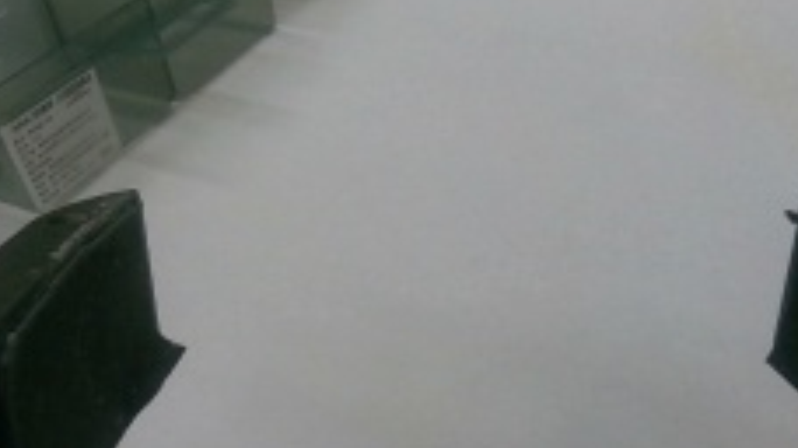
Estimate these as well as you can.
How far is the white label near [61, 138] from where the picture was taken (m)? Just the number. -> 0.215
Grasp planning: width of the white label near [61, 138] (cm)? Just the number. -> 3.2
